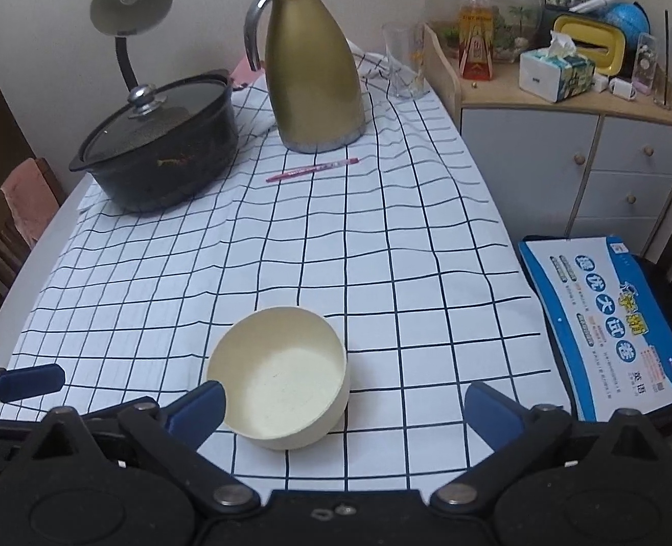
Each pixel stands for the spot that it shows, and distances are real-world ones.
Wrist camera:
> need distance the spot at <339, 368> to the spot at <255, 350>
7.3 centimeters
> How far is the spot at <212, 7> from where the picture was taken?
70.2 centimeters
> the depth at the spot at <615, 129>?
54.9 centimeters
> Quick one: depth of the spot at <255, 350>?
31.1 centimeters
> What depth does the camera see the spot at <527, 304> at?
32.4 centimeters
> Is the distance from the camera to the spot at <339, 368> greater than the distance to the spot at <559, 67>? True or false?
false
> Kindly provide the distance between the spot at <465, 354> and the spot at <527, 304>.
8.2 centimeters
> Tell me the distance from the camera to the spot at <465, 354>.
30.7 centimeters
